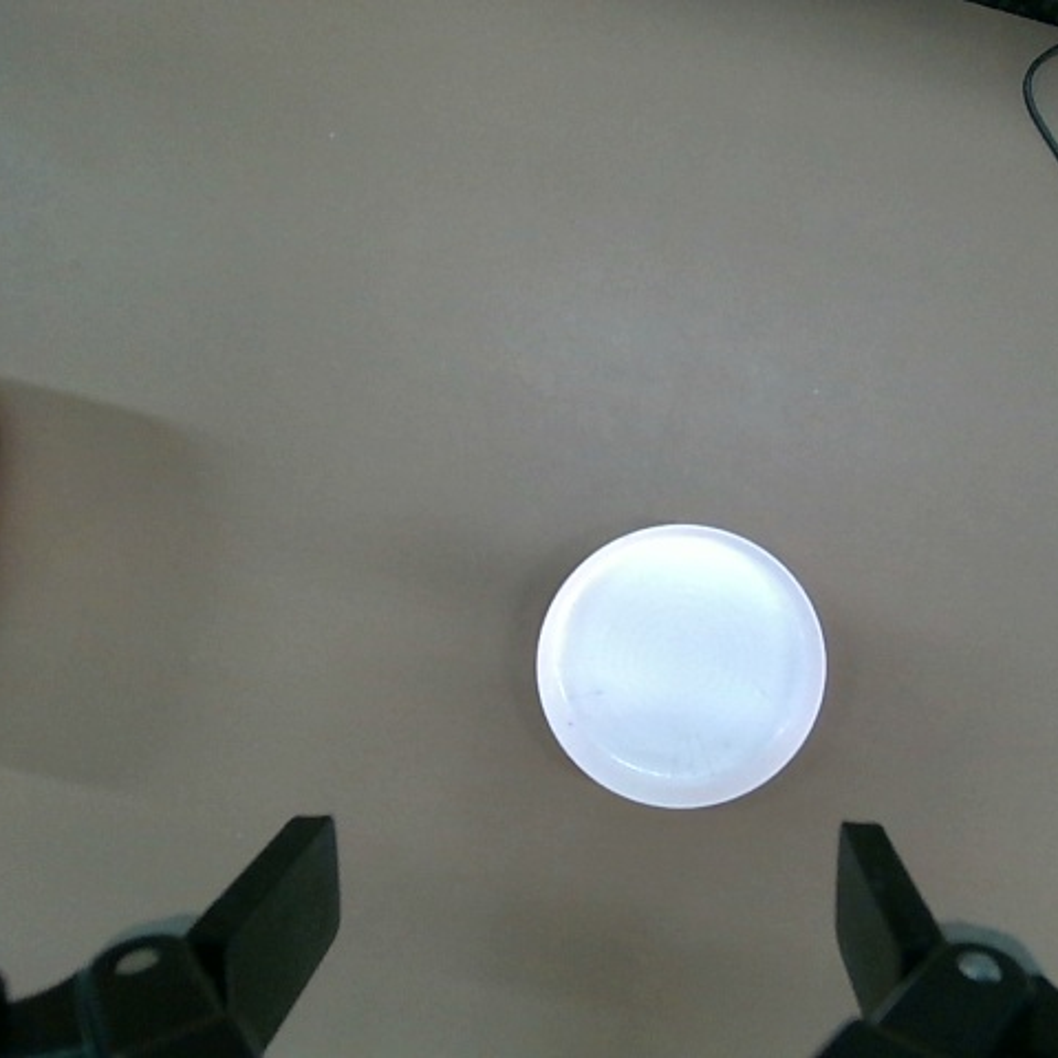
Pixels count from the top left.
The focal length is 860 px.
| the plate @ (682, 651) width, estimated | 7.2 inches |
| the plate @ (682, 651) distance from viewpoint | 21.8 inches |
